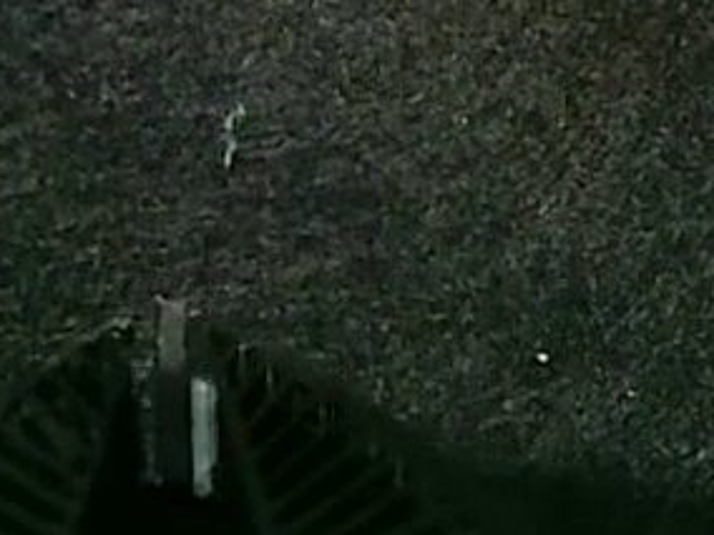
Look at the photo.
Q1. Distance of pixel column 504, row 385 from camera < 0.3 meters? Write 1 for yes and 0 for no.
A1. 1

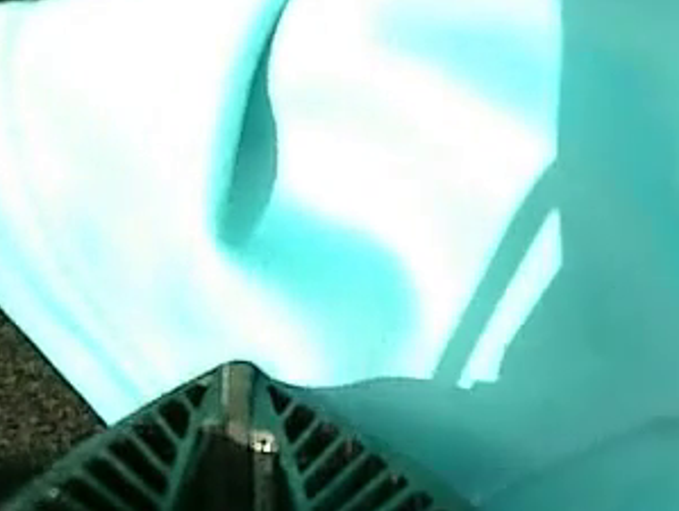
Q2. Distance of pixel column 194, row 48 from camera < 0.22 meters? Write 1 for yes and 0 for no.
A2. 1

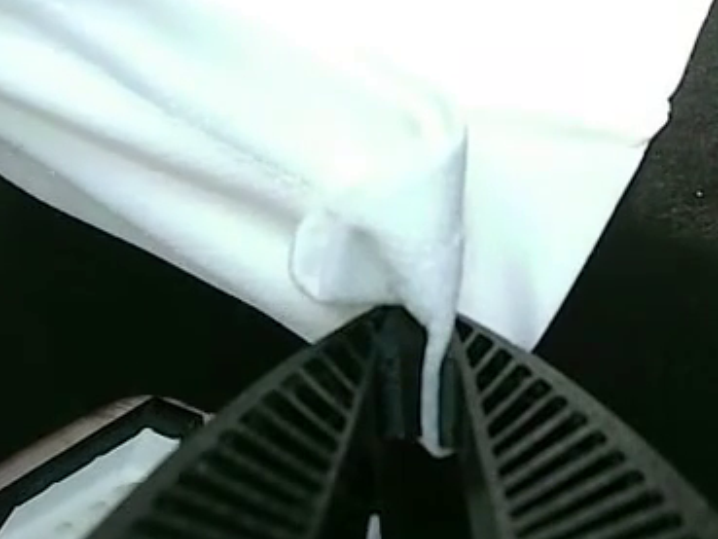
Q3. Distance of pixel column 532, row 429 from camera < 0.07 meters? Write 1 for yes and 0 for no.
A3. 0

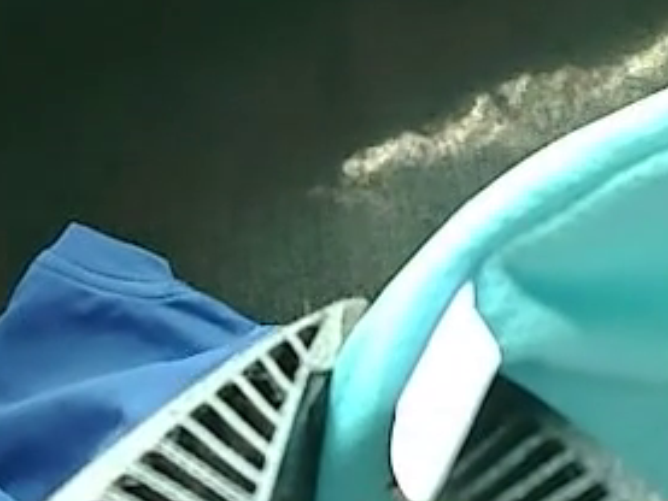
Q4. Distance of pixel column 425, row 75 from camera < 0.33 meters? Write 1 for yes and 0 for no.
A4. 0

